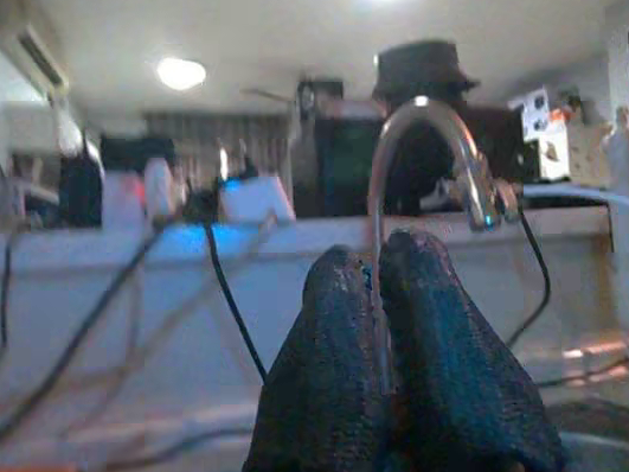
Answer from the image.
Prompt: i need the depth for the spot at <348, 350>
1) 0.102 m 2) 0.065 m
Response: 2

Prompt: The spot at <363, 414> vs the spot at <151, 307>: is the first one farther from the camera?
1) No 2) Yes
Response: 1

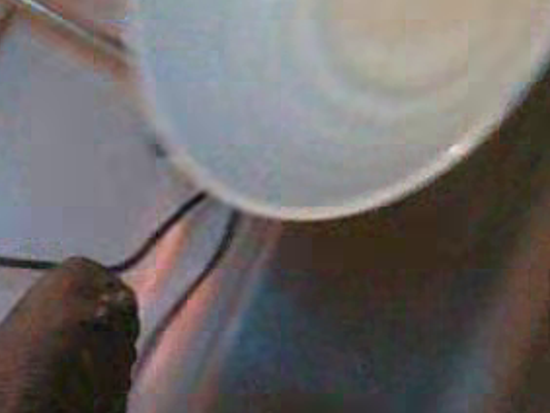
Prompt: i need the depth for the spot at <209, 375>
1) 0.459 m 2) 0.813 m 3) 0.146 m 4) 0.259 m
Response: 1

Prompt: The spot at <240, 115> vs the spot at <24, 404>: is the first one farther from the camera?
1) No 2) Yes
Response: 2

